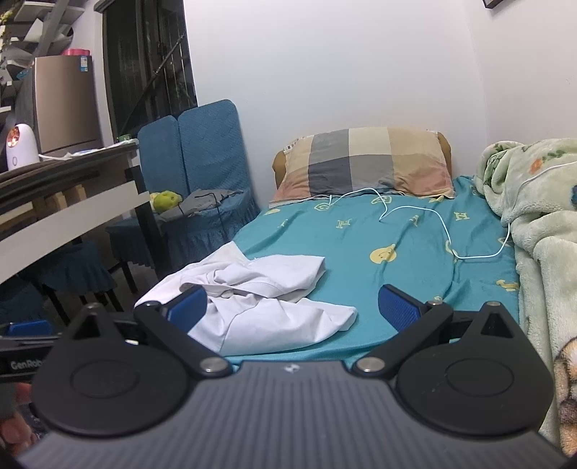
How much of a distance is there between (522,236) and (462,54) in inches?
46.42

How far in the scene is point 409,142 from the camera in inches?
39.67

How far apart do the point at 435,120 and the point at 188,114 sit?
4.327ft

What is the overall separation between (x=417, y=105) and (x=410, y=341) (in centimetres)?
133.7

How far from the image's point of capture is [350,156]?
1.04 meters

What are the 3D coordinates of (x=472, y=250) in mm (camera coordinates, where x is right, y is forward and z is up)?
(385, 481, -57)

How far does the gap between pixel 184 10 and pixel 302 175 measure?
1.38 meters

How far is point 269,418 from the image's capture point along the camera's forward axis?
4.0 cm

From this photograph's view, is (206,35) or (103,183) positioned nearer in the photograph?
(103,183)

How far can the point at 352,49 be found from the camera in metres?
1.10

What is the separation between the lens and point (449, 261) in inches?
18.46

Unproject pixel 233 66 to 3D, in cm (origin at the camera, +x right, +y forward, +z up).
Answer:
(-33.4, 128.0, 87.3)

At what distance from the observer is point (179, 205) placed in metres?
1.20

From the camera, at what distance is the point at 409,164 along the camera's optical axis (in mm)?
954

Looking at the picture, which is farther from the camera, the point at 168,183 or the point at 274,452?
the point at 168,183

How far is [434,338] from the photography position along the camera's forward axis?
0.228 ft

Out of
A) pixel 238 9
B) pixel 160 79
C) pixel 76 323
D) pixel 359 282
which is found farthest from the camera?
pixel 160 79
